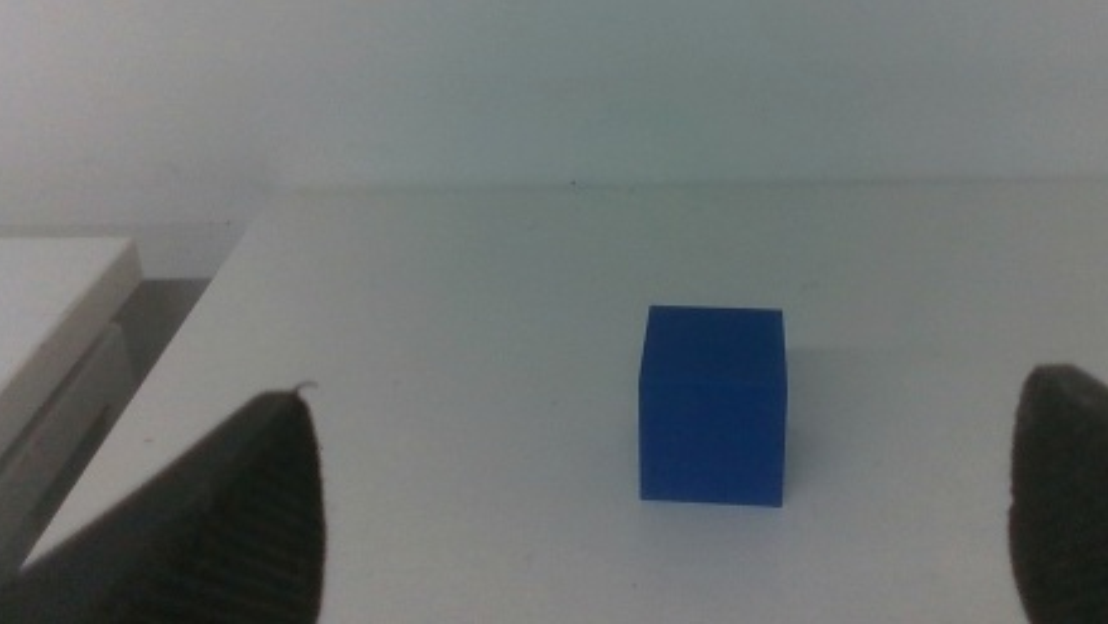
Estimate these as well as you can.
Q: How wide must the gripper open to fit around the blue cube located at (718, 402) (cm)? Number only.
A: 4.9
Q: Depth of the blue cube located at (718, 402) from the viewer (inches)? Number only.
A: 15.1
